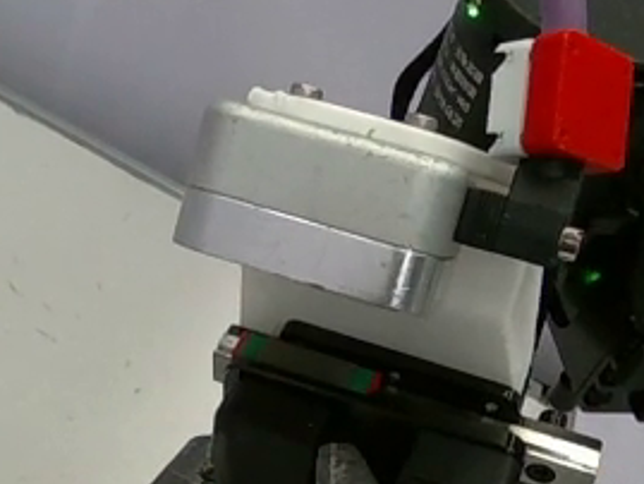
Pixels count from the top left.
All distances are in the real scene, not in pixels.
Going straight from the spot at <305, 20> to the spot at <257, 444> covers 57 centimetres.
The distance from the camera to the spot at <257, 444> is 18 centimetres.
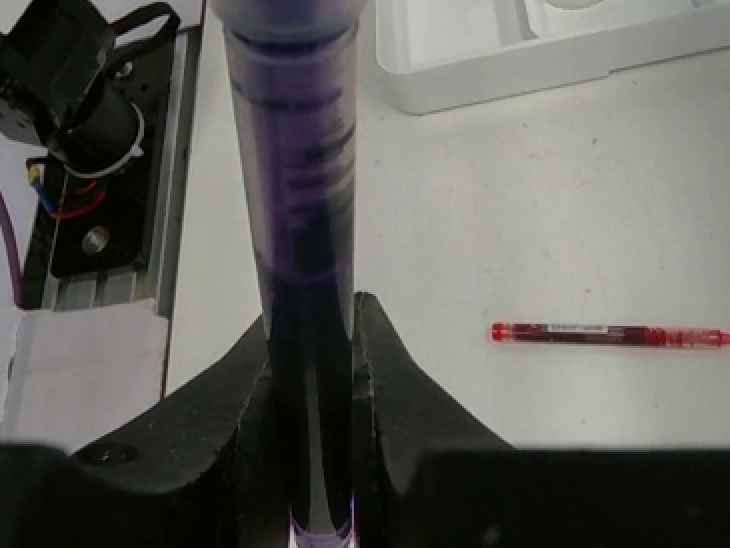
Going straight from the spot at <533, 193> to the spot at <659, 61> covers 11 centimetres.
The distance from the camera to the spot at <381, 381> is 10 centimetres.
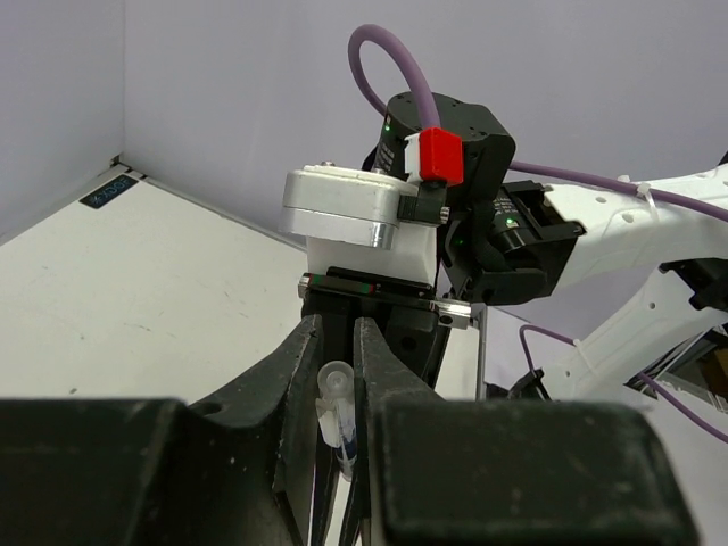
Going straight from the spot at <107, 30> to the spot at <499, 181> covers 69 centimetres.
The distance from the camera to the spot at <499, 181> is 25 centimetres.
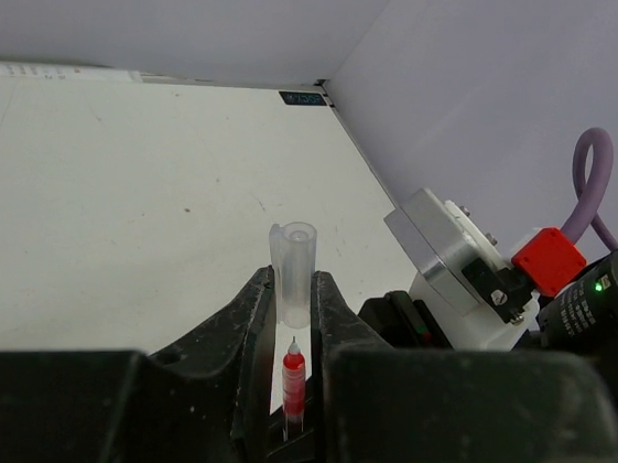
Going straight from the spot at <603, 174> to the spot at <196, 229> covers 45 centimetres.
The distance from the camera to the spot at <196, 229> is 53 centimetres.
